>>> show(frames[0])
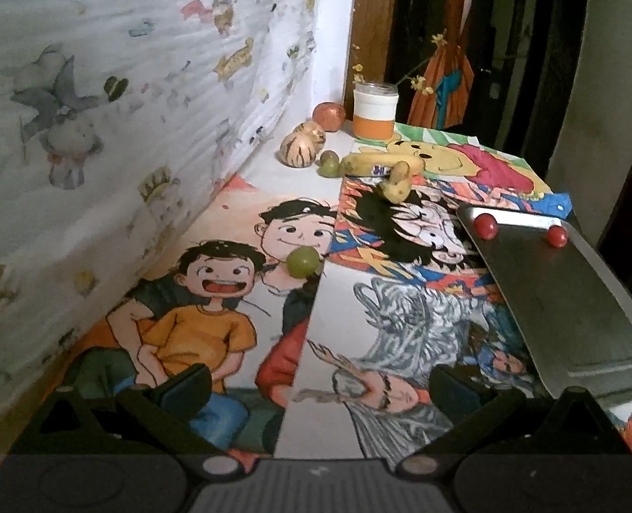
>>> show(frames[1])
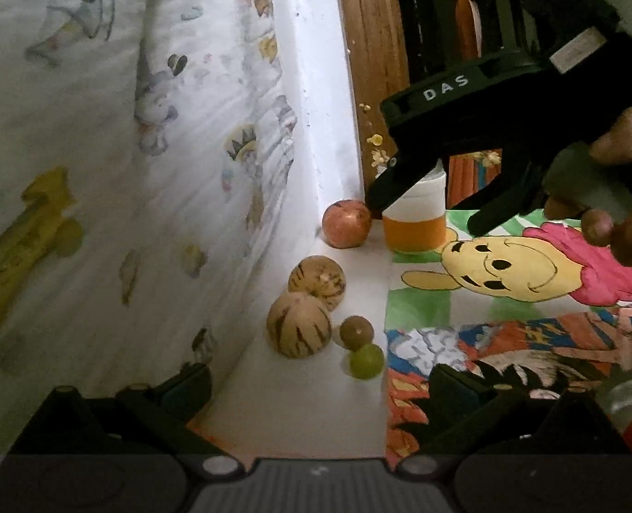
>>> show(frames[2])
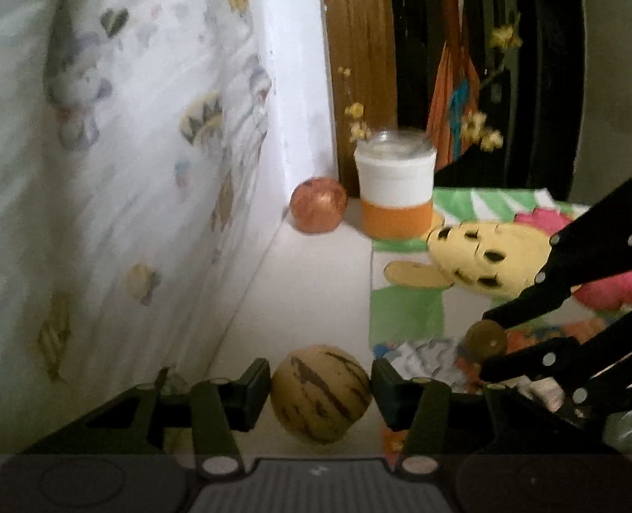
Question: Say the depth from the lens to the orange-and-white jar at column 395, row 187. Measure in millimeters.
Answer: 330 mm.

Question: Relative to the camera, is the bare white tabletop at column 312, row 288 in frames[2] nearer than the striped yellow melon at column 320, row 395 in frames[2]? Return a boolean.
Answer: False

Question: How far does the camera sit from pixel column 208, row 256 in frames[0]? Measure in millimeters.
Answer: 295 mm.

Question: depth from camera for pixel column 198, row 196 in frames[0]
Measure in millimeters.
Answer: 279 mm.

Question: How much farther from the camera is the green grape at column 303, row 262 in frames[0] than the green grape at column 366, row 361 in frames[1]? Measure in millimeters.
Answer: 48 mm.

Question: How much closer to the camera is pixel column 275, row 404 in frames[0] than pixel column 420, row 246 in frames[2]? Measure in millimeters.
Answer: 172 mm.

